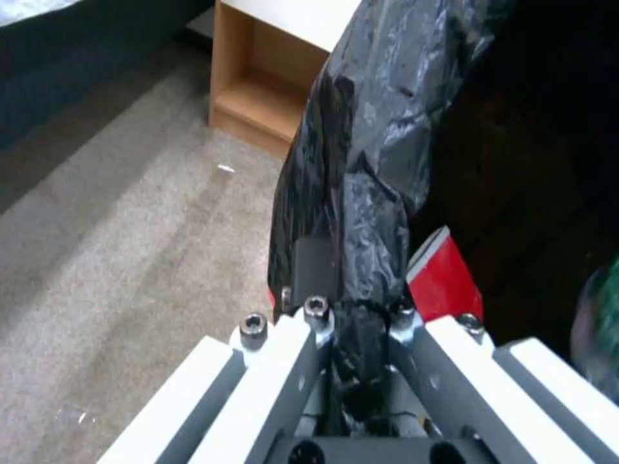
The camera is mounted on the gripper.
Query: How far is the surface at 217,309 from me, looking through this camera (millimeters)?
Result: The camera is 615mm from the surface at 217,309.
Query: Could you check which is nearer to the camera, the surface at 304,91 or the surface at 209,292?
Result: The surface at 209,292, I think.
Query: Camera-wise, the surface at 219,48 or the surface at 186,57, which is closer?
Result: Closer: the surface at 219,48
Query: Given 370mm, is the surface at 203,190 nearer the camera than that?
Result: no
